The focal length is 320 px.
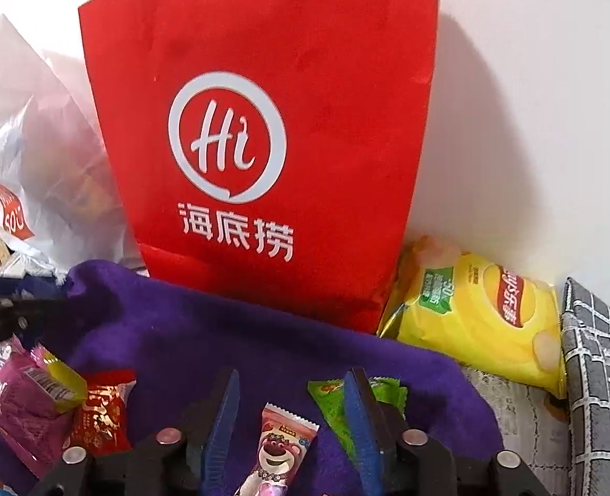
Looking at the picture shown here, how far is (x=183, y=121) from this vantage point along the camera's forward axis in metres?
0.179

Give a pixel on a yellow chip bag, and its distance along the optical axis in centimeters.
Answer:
(478,315), 22.1 centimeters

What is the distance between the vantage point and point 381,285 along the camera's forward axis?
0.200 meters

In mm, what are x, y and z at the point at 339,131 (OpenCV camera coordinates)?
(17, -58, 152)

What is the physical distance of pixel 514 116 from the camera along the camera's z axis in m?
0.204

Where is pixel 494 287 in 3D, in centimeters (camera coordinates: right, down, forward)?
(16.1, 2.8, 23.8)

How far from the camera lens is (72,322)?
22.9 centimetres

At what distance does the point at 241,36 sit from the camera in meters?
0.137

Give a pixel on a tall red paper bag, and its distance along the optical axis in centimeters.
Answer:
[264,111], 16.0 centimeters

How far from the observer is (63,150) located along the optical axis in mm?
229

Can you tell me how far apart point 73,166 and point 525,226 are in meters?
0.428

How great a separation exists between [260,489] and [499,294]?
0.232m

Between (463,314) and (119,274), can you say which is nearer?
(463,314)

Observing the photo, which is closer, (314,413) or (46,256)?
(314,413)

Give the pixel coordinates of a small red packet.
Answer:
[103, 414]

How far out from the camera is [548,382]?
0.195 meters

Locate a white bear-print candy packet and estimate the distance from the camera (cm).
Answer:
(264, 482), 14.1 cm

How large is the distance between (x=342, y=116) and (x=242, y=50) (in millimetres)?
63

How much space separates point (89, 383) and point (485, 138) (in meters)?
0.358

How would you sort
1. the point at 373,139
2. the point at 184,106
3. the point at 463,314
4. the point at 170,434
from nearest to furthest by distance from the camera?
the point at 170,434
the point at 373,139
the point at 184,106
the point at 463,314

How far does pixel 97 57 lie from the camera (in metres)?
0.160
